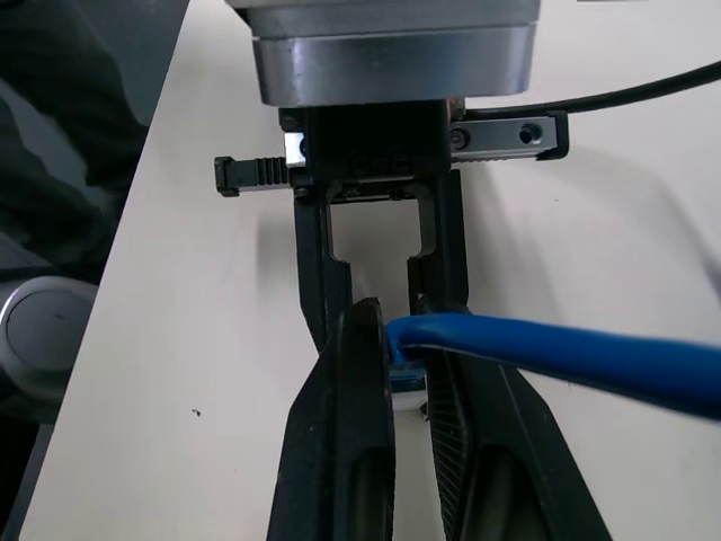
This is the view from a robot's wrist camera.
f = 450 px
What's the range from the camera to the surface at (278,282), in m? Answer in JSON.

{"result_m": 0.172}

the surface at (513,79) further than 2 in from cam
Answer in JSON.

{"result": true}

